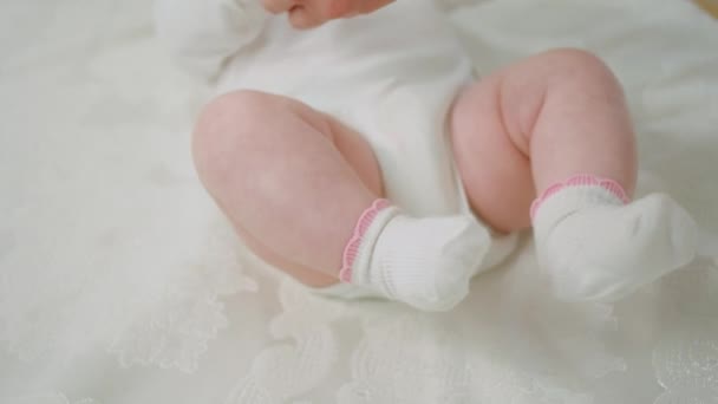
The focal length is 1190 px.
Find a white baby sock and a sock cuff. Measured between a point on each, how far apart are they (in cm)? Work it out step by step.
White baby sock: pixel (608, 239), depth ≈ 53.7 cm
Sock cuff: pixel (581, 182), depth ≈ 57.3 cm
Gap in the image plane ≈ 2.7 cm
Depth gap = 57.3 - 53.7 = 3.6 cm
Distance = √(gap in the image plane² + depth gap²) = √(2.7² + 3.6²) = 4.5 cm
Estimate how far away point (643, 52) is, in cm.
80.9
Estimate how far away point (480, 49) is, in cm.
84.1
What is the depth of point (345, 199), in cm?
59.0
